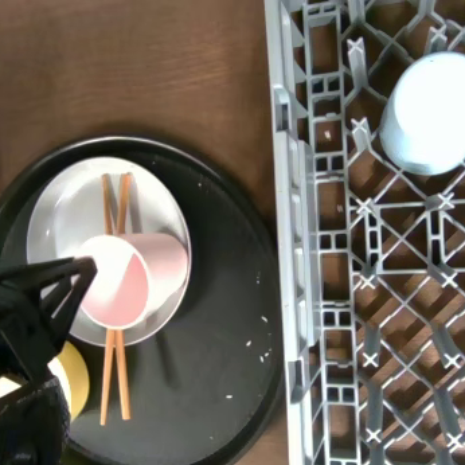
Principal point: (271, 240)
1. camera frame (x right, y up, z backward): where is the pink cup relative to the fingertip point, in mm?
-105, 20, -263
